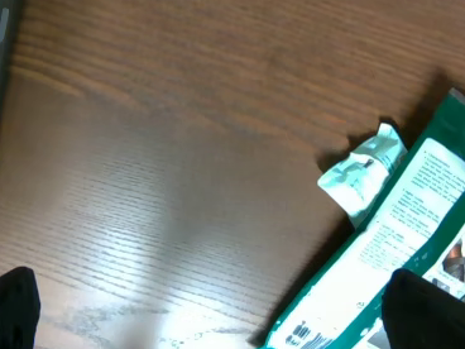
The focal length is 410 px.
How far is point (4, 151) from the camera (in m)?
0.376
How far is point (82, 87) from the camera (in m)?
0.369
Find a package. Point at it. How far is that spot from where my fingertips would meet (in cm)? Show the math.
Where the fingertips would meet: pixel (201, 291), depth ≈ 9.5 cm
Package: pixel (351, 182), depth ≈ 35.6 cm
Ahead = object depth − fingertip depth = 35.6 − 9.5 = 26.1 cm
Right of the fingertips ≈ 12.8 cm
Down from the fingertips ≈ -0.2 cm
Straight-line distance = √(ahead² + right² + down²) = √(26.1² + 12.8² + (-0.2)²) = 29.1 cm
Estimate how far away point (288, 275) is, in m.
0.394
